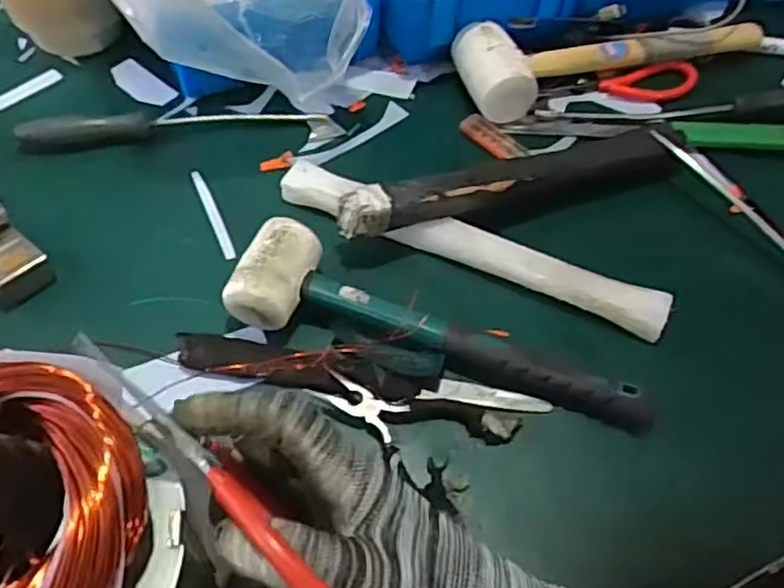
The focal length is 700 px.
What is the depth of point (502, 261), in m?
0.511
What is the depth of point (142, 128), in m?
0.589
